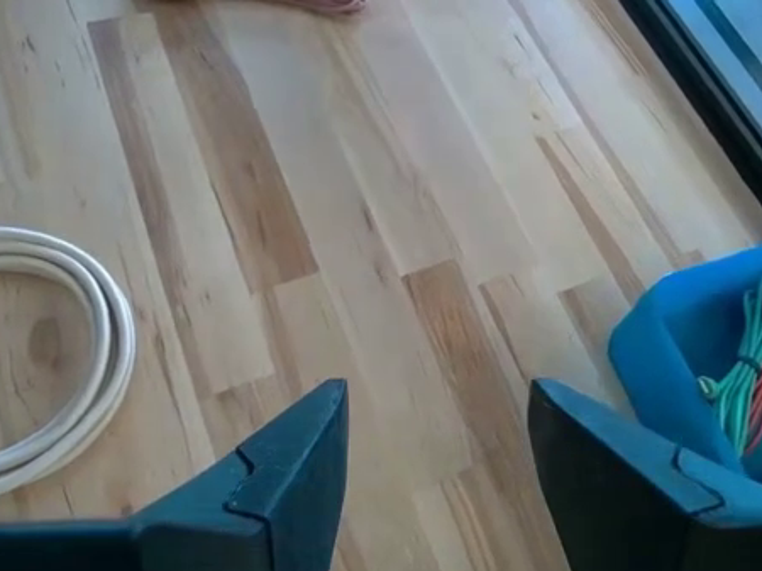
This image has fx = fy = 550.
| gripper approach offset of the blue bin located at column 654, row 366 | 16.5 centimetres |
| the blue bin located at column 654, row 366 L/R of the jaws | right |
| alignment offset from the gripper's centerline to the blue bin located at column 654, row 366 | right 12.7 centimetres, down 7.6 centimetres |
